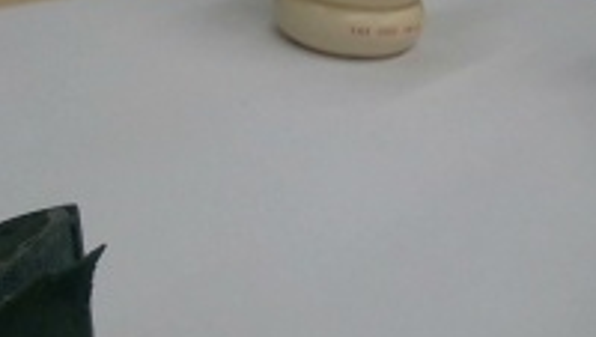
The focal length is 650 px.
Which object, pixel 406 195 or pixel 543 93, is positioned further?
pixel 543 93

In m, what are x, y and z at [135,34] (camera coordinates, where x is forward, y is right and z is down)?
(0.417, -0.102, -0.084)

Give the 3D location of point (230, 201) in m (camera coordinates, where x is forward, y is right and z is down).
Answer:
(0.273, -0.028, 0.014)

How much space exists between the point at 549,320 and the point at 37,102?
0.851ft

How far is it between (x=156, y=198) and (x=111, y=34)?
0.18 m

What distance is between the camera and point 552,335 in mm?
221

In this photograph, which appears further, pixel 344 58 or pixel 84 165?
pixel 344 58

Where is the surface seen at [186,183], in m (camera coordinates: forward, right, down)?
(0.282, -0.048, 0.007)

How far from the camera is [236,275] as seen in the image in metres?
0.23

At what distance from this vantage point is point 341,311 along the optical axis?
22.4 cm

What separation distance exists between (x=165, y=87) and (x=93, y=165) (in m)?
0.08

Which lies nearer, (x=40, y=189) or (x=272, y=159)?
(x=40, y=189)

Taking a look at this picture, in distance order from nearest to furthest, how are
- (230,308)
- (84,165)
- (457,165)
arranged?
(230,308), (84,165), (457,165)

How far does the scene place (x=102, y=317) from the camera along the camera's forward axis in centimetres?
21.3

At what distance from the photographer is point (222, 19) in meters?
0.46

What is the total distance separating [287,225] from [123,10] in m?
0.26

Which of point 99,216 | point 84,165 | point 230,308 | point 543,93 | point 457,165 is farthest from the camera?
point 543,93

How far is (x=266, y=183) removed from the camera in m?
0.29

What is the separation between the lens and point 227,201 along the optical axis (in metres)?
0.27

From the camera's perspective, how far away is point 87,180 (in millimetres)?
278

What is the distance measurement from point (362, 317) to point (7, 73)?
247 millimetres

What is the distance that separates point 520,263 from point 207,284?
12.4 centimetres

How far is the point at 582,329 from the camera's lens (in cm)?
22.5
